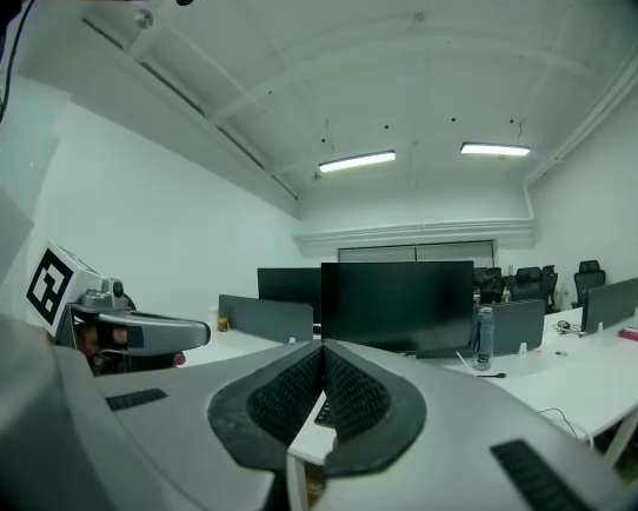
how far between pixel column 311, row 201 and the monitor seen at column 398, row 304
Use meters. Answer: 4.01
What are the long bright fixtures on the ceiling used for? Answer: lighting the room
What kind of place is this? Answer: It is an office with white desks and white walls.
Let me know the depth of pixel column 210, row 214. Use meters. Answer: 2.14
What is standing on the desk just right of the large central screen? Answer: a clear bluish bottle
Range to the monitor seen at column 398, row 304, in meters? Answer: 0.62
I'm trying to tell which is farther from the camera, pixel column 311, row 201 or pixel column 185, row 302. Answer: pixel column 311, row 201
